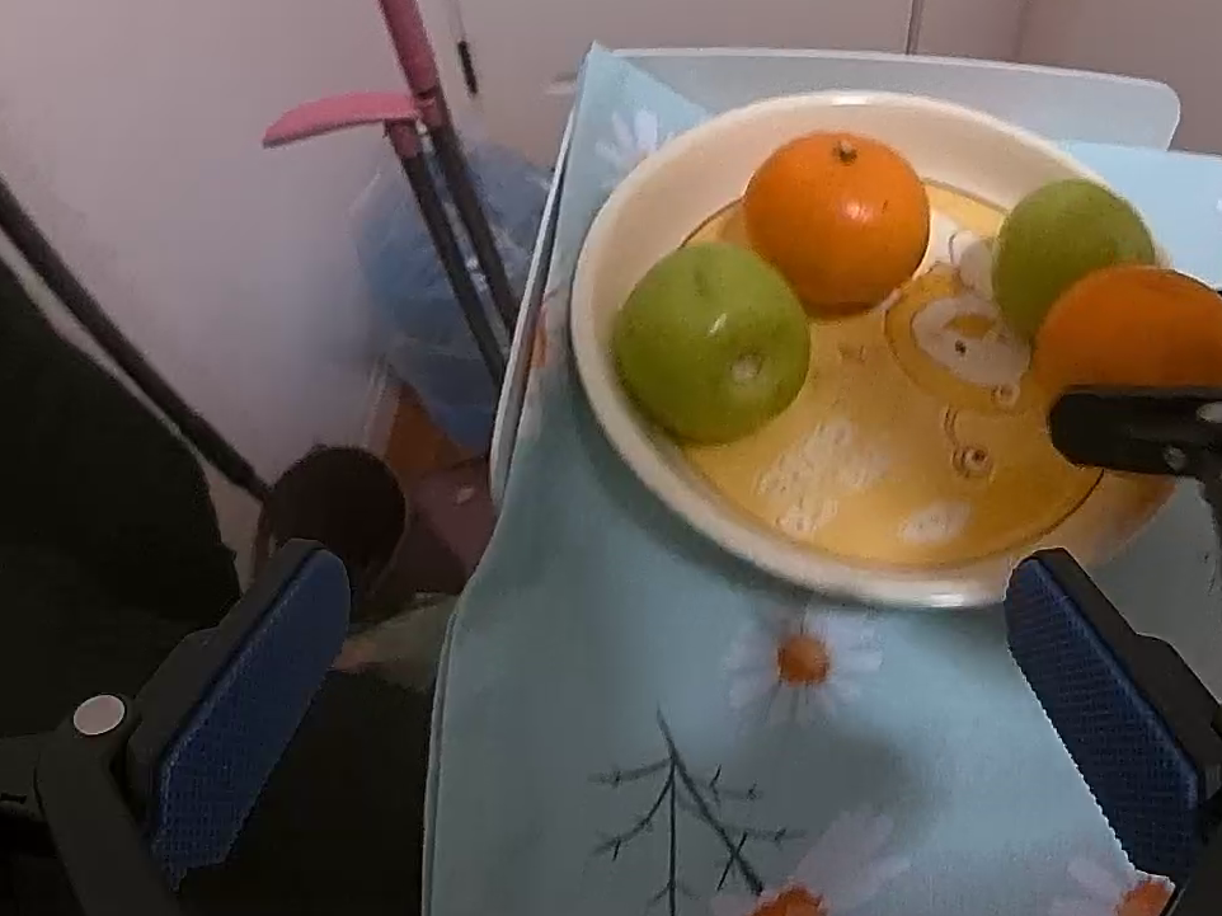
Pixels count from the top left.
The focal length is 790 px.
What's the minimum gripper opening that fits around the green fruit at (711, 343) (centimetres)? Around 5.2 centimetres.
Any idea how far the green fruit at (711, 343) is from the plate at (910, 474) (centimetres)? Around 7.2 centimetres.
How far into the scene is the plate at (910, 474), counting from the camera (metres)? Around 0.217 metres.
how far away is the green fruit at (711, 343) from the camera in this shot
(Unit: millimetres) Around 199 millimetres.
